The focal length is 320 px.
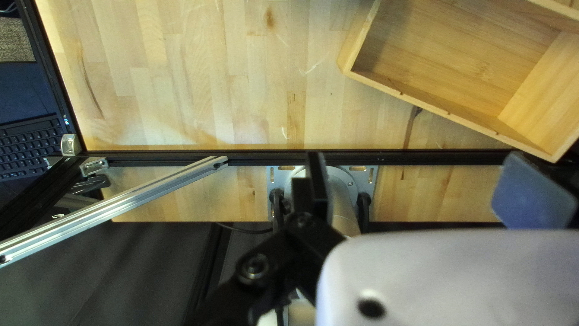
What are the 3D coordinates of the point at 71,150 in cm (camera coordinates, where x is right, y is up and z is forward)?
(-33.7, 1.1, 50.2)

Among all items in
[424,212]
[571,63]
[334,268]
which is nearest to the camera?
[334,268]

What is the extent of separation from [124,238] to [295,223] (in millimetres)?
1093

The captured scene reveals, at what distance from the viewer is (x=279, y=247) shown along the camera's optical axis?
11.0 centimetres

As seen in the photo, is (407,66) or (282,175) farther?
(282,175)

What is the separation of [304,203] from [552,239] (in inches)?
3.14

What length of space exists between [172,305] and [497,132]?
2.850 feet

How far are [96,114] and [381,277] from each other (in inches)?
20.71

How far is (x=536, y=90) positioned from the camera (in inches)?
17.00

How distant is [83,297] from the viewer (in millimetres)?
867

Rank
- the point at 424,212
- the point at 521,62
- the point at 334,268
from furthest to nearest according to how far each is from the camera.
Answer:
the point at 424,212 → the point at 521,62 → the point at 334,268

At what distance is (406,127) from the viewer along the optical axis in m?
0.497

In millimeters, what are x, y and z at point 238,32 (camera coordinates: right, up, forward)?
(-60, 170, 428)

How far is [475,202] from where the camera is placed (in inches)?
22.54

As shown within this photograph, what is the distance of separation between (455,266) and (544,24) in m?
0.491

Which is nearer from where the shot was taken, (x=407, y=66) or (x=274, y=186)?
(x=407, y=66)

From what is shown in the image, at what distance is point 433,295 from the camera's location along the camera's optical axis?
71mm

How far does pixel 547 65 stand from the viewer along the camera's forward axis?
0.424m

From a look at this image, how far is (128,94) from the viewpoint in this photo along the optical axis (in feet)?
1.552

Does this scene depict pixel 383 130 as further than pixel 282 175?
No

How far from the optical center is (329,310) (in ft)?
0.245

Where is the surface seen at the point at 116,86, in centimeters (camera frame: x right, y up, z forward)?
(-24.5, 10.6, 46.7)

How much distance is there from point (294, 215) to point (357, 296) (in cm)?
4.9
